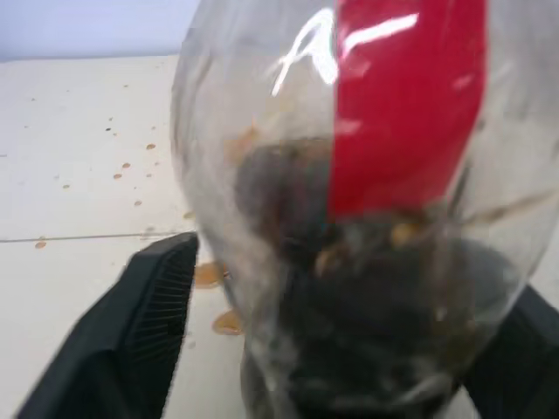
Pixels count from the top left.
Question: Estimate the distance between the camera and point (40, 241).
Answer: about 19.6cm

Question: What's nearer the camera in this picture, point (535, 300) or point (272, 151)?
Answer: point (535, 300)

Question: What's the camera's distance to point (174, 274)?
Answer: about 7.8cm

Question: Could you check if point (539, 302) is closer to the camera than 5cm?
Answer: no

Question: How far is point (141, 325) located from point (40, 241)?
Answer: about 17.2cm

Question: distance from camera to point (141, 325)?
Answer: about 6.5cm

